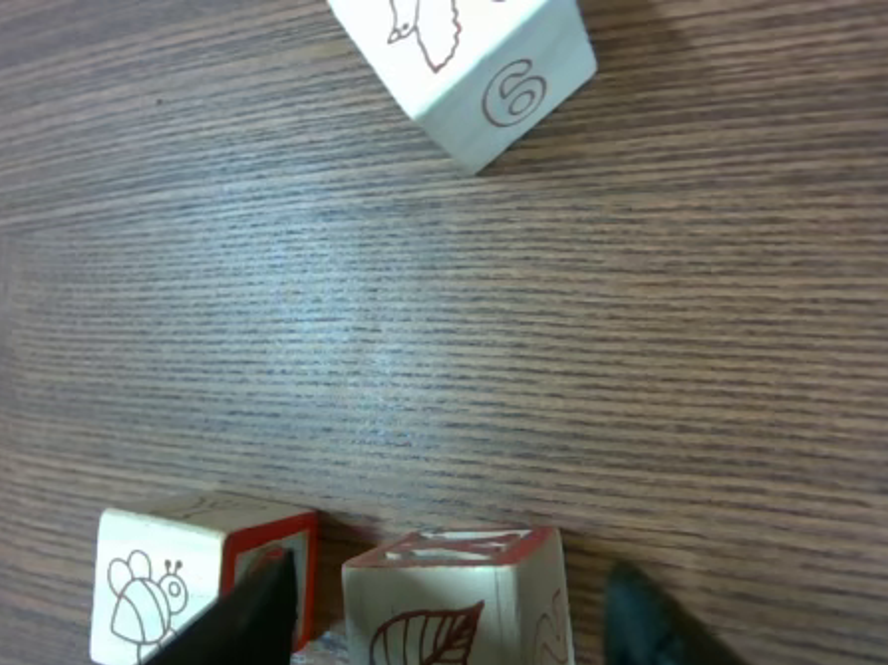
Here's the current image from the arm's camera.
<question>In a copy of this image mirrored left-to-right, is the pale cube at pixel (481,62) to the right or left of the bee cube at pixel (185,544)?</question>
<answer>left</answer>
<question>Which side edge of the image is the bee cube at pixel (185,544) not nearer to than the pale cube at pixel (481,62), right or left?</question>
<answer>right</answer>
